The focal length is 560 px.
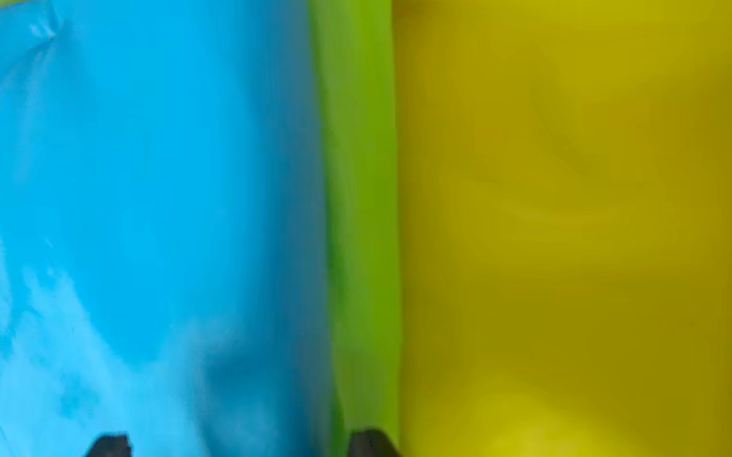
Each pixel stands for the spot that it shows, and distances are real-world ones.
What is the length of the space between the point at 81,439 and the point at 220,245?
6.8 cm

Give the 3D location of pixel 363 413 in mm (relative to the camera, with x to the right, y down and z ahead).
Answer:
(-2, 32, 114)

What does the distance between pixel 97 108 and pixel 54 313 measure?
50mm

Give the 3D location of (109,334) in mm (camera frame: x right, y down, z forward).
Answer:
(-55, 22, 114)

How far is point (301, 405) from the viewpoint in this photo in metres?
0.101

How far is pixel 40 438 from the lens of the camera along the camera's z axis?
14.1 centimetres

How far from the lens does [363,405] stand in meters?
0.114

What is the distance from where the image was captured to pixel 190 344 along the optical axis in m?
0.100

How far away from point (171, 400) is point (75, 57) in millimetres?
75

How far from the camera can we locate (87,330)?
0.119 meters

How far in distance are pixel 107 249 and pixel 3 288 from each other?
0.055 meters

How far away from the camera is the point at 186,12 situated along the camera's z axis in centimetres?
9.5

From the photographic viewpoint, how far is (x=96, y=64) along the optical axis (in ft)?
0.364

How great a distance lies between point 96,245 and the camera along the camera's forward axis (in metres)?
0.114

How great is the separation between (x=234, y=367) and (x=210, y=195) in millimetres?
28

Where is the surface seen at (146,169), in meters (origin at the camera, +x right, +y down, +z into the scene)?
(-0.044, -0.011, 0.104)

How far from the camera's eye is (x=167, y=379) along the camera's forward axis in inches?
4.10
